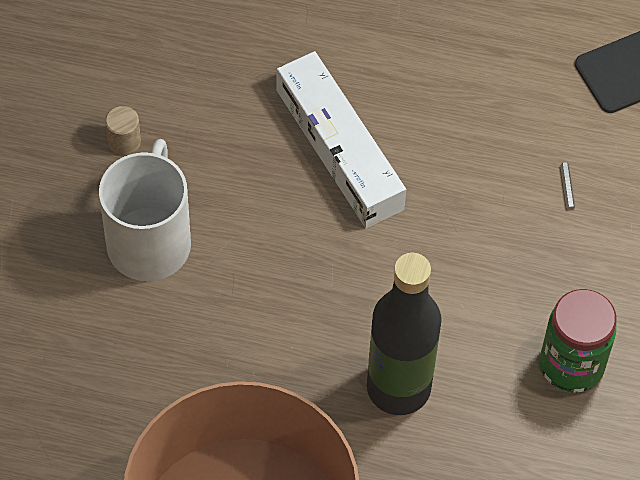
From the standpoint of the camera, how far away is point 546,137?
2158mm

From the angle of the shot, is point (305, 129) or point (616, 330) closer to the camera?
point (616, 330)

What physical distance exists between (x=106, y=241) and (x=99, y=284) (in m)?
0.04

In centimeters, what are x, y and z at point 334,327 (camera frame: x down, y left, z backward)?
(8.2, -1.4, -205.3)

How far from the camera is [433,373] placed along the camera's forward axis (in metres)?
1.98

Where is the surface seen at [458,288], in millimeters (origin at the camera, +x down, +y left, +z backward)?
(46, -131, -2075)

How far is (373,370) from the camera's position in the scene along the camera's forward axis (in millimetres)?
1963

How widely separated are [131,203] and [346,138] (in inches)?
8.46

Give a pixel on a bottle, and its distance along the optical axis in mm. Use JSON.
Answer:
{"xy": [404, 340], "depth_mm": 1883}

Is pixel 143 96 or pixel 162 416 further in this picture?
pixel 143 96

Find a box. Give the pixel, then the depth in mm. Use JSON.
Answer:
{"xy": [341, 139], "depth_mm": 2103}

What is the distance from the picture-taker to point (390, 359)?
1.92 metres

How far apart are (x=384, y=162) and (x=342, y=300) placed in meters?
0.14

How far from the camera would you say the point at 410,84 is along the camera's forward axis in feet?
7.17

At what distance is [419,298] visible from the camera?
1.84 m

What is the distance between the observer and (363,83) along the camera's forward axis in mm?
2184

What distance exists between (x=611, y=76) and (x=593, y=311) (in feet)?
1.07

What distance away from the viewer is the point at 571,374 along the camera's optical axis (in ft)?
6.52

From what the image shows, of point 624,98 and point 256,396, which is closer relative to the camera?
point 256,396
